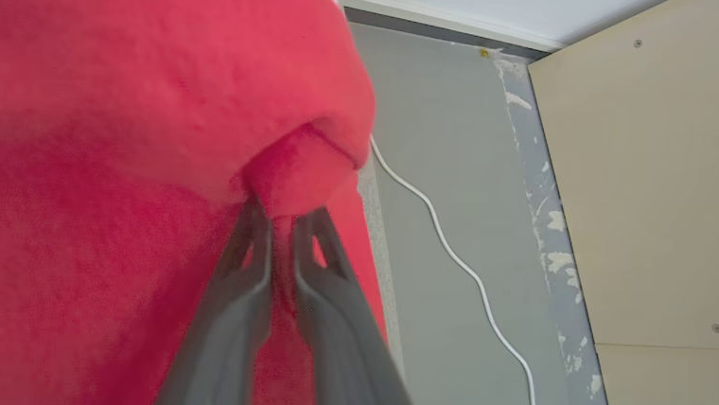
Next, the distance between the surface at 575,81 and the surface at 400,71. 36.2 cm
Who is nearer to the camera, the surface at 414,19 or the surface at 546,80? The surface at 414,19
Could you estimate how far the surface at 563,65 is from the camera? 94.2 cm
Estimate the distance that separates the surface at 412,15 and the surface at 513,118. 31.8 cm
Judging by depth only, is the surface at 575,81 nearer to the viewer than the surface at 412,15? No
